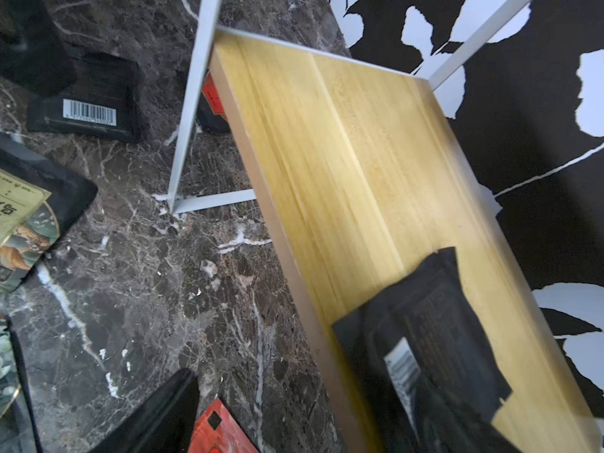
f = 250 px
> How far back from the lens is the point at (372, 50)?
50.6 centimetres
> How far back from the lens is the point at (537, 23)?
32.8 centimetres
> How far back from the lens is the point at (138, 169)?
23.3 centimetres
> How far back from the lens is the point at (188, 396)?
8.4 centimetres
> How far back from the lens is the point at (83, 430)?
16.1 centimetres
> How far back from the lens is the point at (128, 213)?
21.7 centimetres
